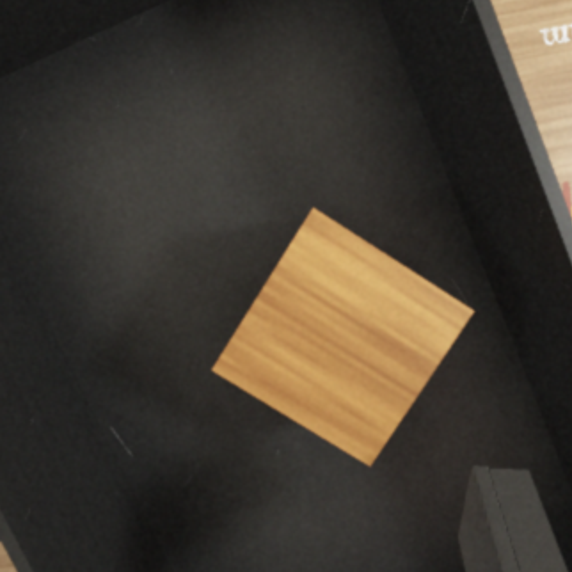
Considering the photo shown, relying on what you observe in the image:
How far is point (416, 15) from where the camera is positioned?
0.325ft

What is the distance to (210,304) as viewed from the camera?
0.400 ft

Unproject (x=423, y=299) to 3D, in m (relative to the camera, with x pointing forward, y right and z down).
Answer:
(0.091, 0.021, 0.002)

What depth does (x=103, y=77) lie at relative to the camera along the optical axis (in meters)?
0.119

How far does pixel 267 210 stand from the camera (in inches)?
4.73

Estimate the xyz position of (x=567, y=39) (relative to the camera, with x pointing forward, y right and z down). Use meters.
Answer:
(0.119, 0.057, -0.049)

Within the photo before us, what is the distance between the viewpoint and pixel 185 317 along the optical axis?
12.2 centimetres

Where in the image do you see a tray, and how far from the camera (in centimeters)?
[118, 233], 12.1 centimeters

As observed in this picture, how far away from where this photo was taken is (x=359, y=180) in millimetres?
119

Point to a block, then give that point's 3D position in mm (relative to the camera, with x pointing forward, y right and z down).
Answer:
[341, 338], at (92, 9, 8)

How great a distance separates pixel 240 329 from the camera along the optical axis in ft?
0.302

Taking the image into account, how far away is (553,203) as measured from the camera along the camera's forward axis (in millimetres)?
78
